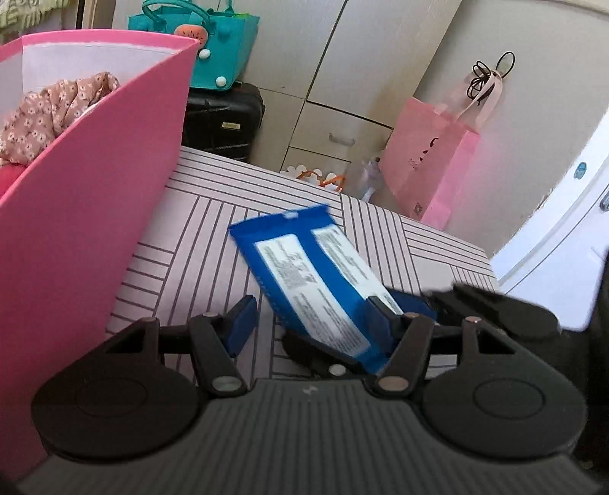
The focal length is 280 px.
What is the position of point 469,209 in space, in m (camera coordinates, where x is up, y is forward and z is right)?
(0.058, 0.568, 0.365)

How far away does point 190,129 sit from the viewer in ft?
2.137

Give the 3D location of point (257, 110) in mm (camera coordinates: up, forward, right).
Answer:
(323, 681, -131)

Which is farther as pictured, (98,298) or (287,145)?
(287,145)

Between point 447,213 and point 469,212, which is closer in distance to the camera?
point 469,212

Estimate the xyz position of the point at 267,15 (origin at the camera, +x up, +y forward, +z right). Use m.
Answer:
(0.633, 0.633, -0.115)

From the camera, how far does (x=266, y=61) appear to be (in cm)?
74.5

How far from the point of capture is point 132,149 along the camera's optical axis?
114mm

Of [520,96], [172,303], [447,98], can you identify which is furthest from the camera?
[447,98]

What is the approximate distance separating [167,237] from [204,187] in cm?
6.0

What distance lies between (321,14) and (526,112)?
61.2 centimetres

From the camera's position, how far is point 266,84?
0.805m

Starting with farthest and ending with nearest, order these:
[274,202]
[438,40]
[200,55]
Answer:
1. [438,40]
2. [200,55]
3. [274,202]

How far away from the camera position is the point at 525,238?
0.433 meters

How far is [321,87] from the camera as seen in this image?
0.832 m

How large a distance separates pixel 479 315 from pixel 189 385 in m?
0.157

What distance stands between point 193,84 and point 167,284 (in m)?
0.638

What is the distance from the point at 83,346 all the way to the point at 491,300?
0.731ft

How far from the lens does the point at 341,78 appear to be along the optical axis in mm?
810

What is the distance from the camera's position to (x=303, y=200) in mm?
255

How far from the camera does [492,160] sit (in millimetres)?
512

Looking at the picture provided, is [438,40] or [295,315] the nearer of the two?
[295,315]

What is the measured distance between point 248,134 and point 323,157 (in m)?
0.398
